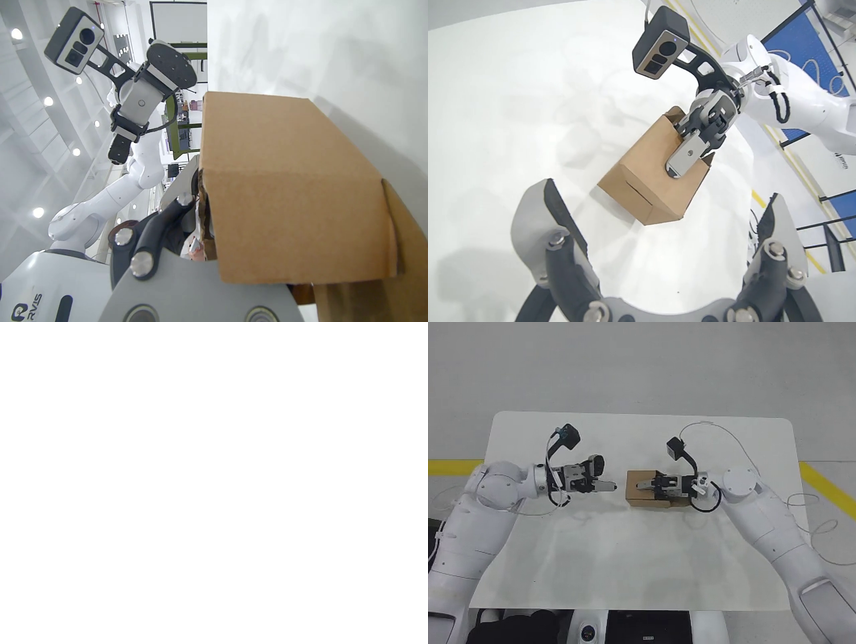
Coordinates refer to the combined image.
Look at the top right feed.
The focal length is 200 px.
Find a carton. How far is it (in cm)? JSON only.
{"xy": [643, 178], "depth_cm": 18.0}
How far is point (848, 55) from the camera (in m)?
3.318
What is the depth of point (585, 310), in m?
0.059
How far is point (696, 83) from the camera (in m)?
0.571
